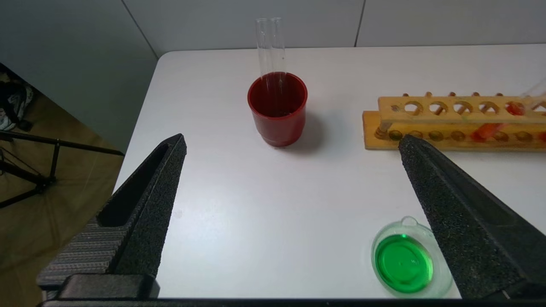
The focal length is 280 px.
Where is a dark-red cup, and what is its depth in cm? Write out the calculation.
Pixel: (277, 109)
Opposite edges: (277, 72), (277, 146)
Size in pixels = 146 - 72 = 74 px
Actual size ≈ 11.0 cm
Depth = focal length × actual size / size in pixels = 280 × 11.0 / 74 = 41.6 cm
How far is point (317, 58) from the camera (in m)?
0.520
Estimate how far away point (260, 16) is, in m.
0.479
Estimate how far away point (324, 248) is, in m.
0.366
